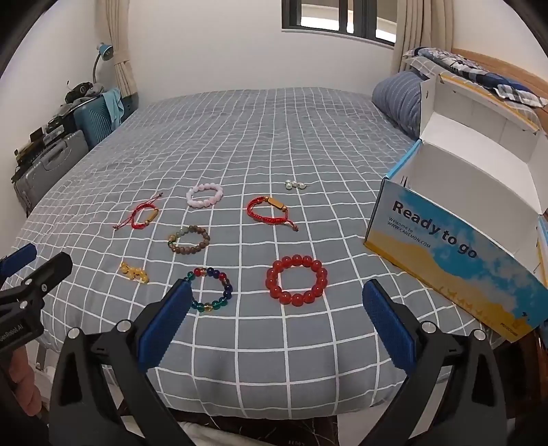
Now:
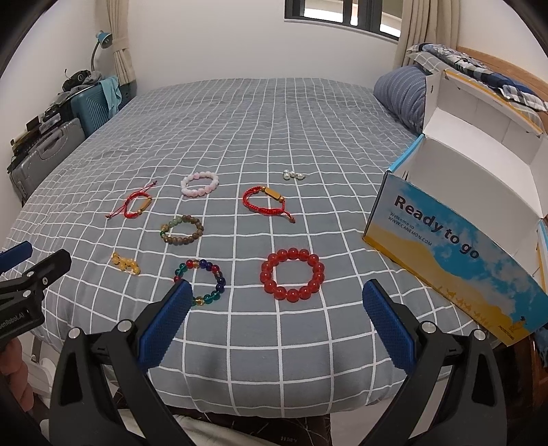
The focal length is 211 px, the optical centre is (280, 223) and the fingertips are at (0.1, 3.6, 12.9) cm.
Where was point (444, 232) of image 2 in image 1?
[442, 233]
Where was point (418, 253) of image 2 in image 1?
[418, 256]
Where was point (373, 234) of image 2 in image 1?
[373, 239]
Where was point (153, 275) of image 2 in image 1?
[162, 283]
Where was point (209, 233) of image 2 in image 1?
[215, 242]
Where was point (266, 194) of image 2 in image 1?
[270, 203]
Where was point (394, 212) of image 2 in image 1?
[393, 217]
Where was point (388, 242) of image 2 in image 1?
[388, 246]
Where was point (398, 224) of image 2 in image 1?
[397, 228]
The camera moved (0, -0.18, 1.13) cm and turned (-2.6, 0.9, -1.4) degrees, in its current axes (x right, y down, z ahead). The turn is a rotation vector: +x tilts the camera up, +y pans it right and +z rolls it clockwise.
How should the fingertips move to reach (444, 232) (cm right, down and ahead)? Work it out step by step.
Match in image 1: (442, 233)
Lens distortion: too large to triangulate
Depth ≈ 18.2 cm
Right of the camera ≈ 18.2 cm
Down from the camera ≈ 1.0 cm
From the fingertips = (right, down, depth) - fingertips = (18.2, 1.0, 18.2) - (0.1, 3.6, 12.9) = (18.1, -2.6, 5.3) cm
Between the fingers? no
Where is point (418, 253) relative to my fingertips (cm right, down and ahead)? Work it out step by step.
Match in image 1: (418, 256)
Lens distortion: too large to triangulate
Depth ≈ 22.4 cm
Right of the camera ≈ 17.5 cm
Down from the camera ≈ 3.8 cm
From the fingertips = (right, down, depth) - fingertips = (17.5, 3.8, 22.4) - (0.1, 3.6, 12.9) = (17.4, 0.2, 9.5) cm
Between the fingers? no
